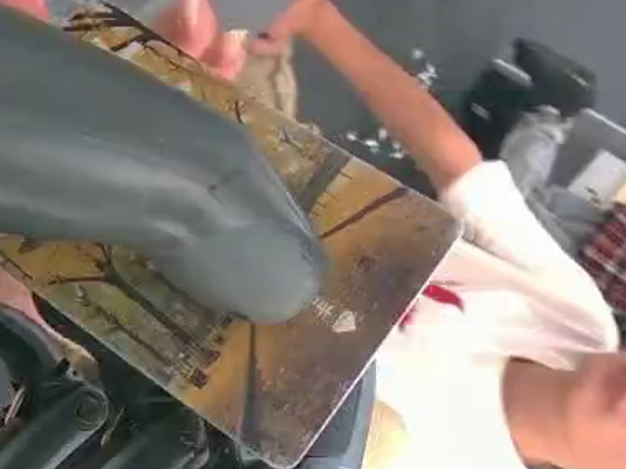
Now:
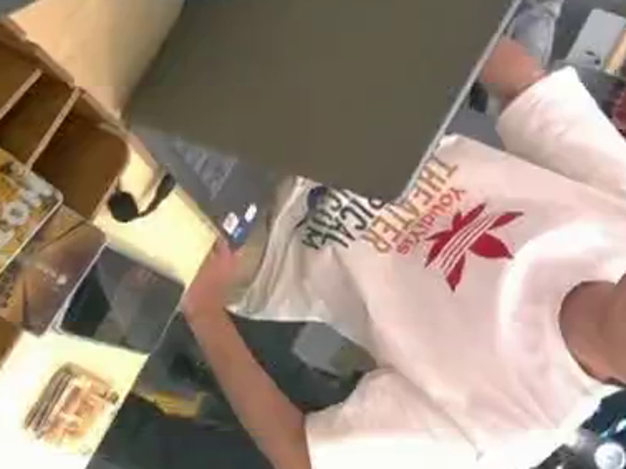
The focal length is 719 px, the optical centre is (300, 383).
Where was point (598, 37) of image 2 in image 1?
[602, 177]
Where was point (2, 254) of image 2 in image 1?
out of view
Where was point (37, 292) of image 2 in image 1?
out of view
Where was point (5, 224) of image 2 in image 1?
out of view
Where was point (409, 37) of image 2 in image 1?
out of view
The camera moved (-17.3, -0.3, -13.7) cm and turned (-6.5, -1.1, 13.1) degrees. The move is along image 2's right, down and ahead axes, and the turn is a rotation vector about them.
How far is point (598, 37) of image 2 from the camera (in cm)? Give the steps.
Match in image 1: (602, 177)
Lens distortion: small
Without the rotation = (602, 177) rotated by (6.5, 1.1, -13.1) degrees = (565, 14)
Disparity in x = 565 - 598 = -33 px
Pixels from centre = 565 - 300 = 265 px
Depth = (focal length · move right - pixels from centre · move ahead) / disparity = (719 · (-17.3) - 265 · (-13.7)) / (-33) = (-12438.7 - (-3630.5)) / (-33) = -8808.2 / (-33) = 266.9 cm
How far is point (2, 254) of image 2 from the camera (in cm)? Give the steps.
Match in image 1: out of view, so can't triangulate
Depth ≈ 28.8 cm
